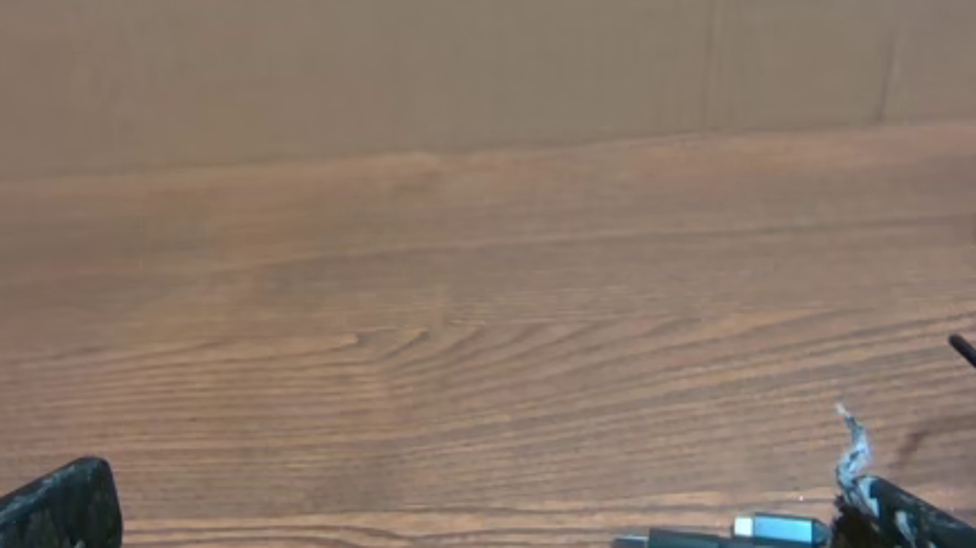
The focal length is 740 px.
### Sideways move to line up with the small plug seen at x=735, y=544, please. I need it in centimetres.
Right: 9 cm.

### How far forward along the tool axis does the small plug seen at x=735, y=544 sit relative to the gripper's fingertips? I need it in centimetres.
12 cm.

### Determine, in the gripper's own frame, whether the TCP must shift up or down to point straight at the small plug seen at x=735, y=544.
Down.

